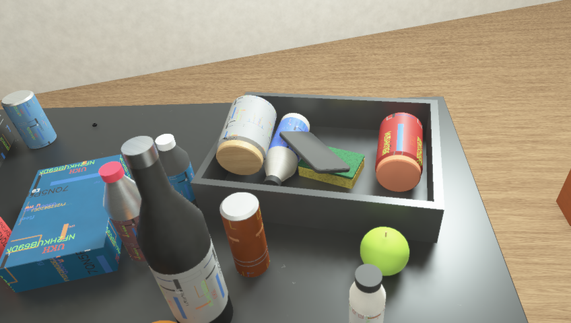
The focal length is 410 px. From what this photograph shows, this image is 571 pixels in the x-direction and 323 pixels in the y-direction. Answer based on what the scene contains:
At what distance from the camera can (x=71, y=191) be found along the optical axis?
719 mm

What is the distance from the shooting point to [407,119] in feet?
2.470

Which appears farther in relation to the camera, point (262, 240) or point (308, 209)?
point (308, 209)

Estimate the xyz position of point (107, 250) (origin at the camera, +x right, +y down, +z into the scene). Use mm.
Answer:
(-272, 136, 623)

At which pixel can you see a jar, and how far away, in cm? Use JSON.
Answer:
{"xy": [399, 153], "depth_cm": 68.3}

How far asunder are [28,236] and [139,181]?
37.5cm

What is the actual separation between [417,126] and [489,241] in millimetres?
234

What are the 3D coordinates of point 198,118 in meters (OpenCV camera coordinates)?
(-0.209, -0.104, 0.979)

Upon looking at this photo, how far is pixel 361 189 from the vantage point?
0.735 meters

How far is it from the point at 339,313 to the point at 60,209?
0.485m

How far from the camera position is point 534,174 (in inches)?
78.17

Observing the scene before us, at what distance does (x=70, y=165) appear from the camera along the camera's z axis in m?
0.778

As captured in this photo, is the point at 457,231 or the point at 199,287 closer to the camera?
the point at 199,287

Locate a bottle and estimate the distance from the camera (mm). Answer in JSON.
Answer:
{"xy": [282, 153], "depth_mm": 732}

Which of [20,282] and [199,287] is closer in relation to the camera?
[199,287]

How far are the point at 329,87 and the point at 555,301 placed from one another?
5.925ft

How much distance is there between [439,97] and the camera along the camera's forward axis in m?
0.950

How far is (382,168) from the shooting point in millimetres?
690

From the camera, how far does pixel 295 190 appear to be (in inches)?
25.36
